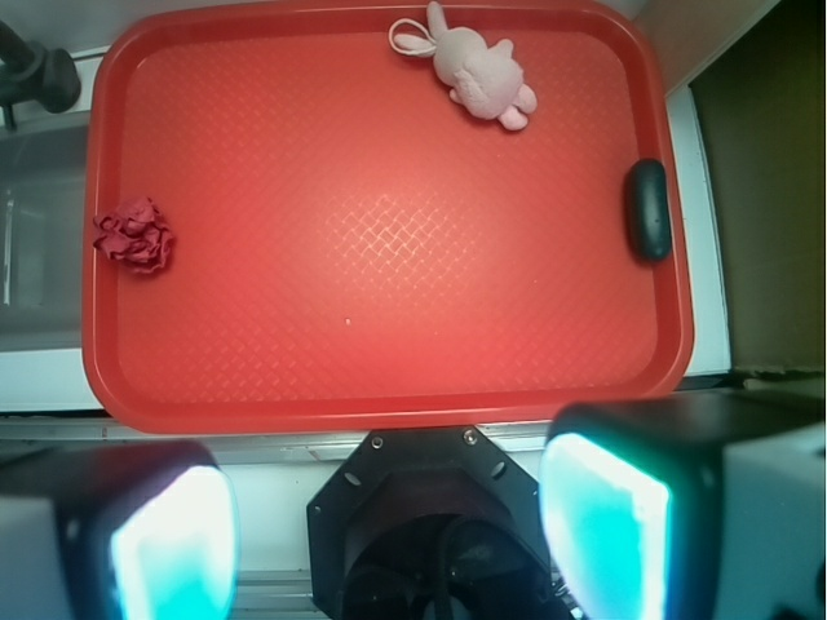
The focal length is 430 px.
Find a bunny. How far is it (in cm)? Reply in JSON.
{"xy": [482, 78], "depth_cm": 26.3}
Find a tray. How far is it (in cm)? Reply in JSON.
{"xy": [387, 389], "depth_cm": 28.3}
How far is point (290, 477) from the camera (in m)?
0.283
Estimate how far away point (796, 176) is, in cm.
22.6
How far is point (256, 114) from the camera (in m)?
0.294
